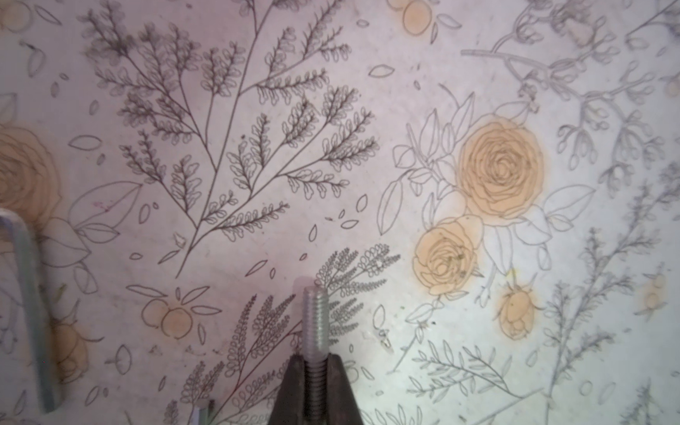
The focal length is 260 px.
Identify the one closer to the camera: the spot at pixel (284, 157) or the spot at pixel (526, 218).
The spot at pixel (284, 157)
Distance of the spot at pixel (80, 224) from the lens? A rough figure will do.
Around 81 mm
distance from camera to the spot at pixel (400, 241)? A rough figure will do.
Around 105 mm
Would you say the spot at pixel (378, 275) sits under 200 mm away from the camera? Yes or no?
Yes
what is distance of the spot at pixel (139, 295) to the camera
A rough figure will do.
Around 85 mm
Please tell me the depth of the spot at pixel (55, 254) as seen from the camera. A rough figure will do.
Around 79 mm
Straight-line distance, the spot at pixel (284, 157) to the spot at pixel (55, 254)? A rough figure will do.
Around 83 mm
